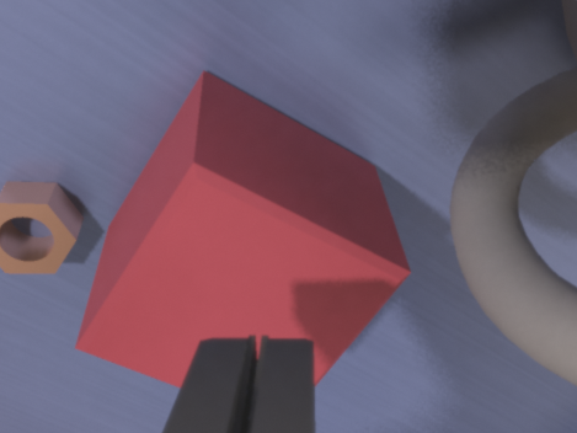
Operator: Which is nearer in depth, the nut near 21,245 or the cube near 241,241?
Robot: The cube.
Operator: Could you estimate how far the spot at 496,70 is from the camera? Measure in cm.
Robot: Approximately 14.1 cm.
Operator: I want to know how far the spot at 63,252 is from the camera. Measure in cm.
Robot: Approximately 14.7 cm.
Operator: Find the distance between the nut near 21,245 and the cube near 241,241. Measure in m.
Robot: Approximately 0.061 m.
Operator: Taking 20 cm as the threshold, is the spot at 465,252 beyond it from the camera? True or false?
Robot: False.
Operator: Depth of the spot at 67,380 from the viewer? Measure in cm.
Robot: Approximately 17.6 cm.
